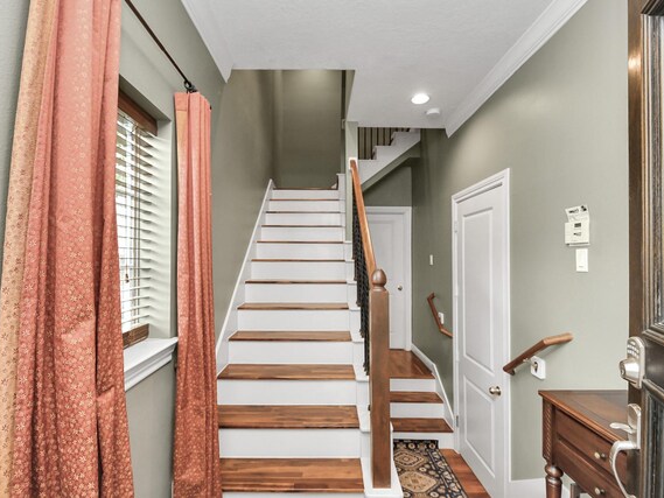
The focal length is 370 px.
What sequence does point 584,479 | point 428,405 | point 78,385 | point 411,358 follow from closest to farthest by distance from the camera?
point 78,385 → point 584,479 → point 428,405 → point 411,358

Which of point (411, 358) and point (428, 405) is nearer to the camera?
point (428, 405)

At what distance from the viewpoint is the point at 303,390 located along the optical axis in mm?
2177

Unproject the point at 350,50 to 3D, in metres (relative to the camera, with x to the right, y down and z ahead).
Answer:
(0.11, -1.16, 2.14)

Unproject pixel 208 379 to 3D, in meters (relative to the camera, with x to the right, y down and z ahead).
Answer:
(-0.54, 0.57, 1.60)

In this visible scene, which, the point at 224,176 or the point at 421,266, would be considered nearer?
the point at 224,176

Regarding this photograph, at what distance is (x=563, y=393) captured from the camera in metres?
1.20

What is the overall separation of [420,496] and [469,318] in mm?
1293

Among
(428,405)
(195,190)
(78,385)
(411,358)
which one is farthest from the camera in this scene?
(411,358)

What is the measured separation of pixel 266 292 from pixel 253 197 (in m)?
0.97

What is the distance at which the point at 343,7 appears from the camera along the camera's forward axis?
5.78 feet

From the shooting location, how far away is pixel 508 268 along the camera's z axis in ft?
7.58

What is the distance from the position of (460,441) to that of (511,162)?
2267 mm

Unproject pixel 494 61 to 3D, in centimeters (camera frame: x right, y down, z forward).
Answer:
(99, -114, 224)

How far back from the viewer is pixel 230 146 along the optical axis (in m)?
2.57

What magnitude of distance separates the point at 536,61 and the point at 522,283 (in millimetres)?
1222

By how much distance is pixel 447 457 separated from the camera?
3.01m

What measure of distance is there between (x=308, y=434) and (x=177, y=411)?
0.76 meters

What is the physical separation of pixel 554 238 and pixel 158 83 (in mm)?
1930

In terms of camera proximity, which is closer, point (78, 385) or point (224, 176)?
point (78, 385)

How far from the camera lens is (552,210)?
1.86 metres

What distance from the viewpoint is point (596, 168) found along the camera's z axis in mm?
1543

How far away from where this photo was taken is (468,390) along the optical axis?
2.91m
